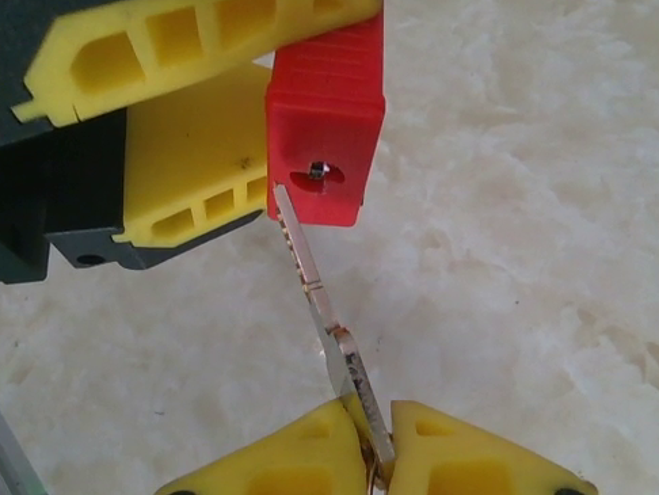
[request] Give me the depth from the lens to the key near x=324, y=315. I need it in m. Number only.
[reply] 0.085
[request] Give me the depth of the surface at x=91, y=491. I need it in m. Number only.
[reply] 0.317
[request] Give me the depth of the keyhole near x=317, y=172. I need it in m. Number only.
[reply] 0.106
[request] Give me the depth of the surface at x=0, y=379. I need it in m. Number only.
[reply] 0.372
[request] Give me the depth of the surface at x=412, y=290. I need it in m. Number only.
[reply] 0.312
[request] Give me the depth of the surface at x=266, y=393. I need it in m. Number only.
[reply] 0.312
